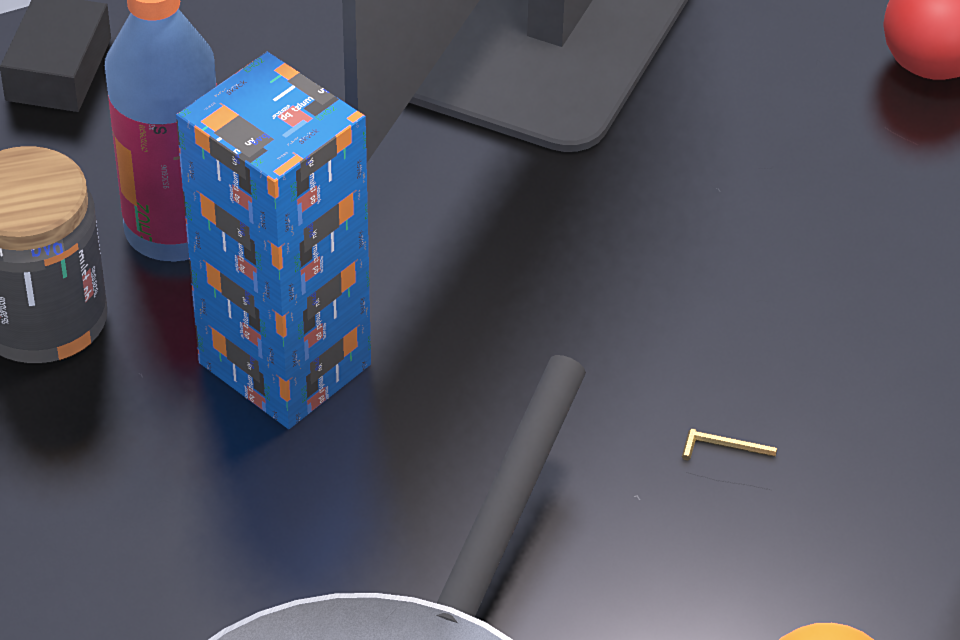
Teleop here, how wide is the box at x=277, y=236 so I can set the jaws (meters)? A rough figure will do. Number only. 0.1
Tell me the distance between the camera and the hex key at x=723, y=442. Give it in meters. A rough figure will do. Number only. 1.6
